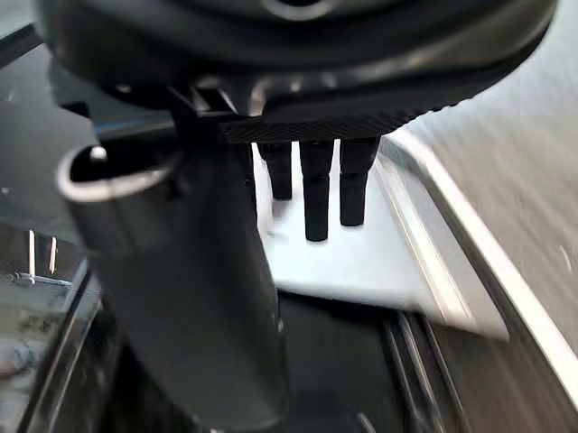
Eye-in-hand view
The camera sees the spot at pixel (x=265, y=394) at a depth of 7.4 cm.
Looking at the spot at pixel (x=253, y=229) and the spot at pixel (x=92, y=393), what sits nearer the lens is the spot at pixel (x=253, y=229).
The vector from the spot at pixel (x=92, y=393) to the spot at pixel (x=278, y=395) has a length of 14.3 cm.
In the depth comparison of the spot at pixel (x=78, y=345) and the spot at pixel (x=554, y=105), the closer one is the spot at pixel (x=78, y=345).
